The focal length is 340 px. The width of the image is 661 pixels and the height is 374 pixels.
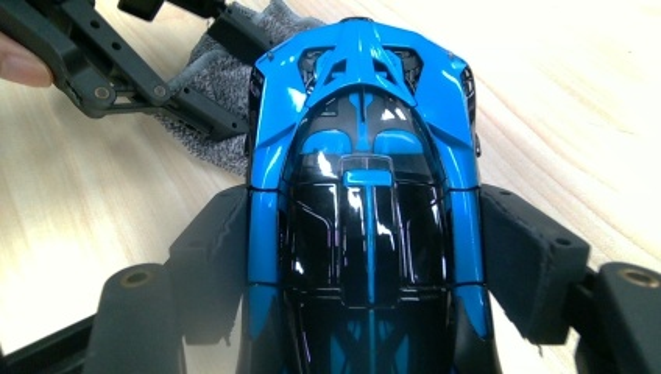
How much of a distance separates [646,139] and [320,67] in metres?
0.191

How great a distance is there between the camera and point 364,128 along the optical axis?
0.086 meters

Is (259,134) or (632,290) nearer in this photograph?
(632,290)

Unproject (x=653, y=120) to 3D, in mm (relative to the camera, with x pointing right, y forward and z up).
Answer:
(175, 182, 36)

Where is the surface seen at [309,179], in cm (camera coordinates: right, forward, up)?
(-0.5, 8.2, 0.2)

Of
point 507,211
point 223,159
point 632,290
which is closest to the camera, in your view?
point 632,290

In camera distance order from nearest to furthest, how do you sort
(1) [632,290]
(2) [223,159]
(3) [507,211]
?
(1) [632,290] < (3) [507,211] < (2) [223,159]

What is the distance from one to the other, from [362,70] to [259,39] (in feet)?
0.391

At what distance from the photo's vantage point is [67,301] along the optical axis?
171 millimetres

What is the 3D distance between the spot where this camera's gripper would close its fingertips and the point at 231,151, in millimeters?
96

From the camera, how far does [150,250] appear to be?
178 mm

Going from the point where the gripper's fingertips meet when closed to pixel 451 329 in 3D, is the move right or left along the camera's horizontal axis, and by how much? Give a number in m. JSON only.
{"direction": "right", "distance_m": 0.020}

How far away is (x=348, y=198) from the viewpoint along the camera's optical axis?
0.080 m

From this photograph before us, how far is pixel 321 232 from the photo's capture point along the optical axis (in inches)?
3.13

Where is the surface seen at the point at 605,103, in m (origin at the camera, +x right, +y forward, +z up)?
(0.155, 0.188, 0.047)

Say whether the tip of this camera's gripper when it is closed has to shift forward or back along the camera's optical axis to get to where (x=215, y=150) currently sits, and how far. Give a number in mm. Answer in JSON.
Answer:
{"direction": "forward", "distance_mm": 72}

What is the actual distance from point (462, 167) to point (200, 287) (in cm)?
6.5

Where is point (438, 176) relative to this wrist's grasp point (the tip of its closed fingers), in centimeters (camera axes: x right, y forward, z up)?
(1.8, -3.0, 1.1)

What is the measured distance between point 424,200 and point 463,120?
0.024 meters

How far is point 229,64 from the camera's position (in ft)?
0.650

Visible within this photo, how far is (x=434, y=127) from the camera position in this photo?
8.6cm

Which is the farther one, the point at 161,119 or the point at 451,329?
the point at 161,119

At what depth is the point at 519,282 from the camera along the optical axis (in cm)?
7.1

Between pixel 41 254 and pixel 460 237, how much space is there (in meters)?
0.214

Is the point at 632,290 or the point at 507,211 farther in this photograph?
the point at 507,211

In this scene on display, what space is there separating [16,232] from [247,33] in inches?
6.70

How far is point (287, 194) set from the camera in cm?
8.3
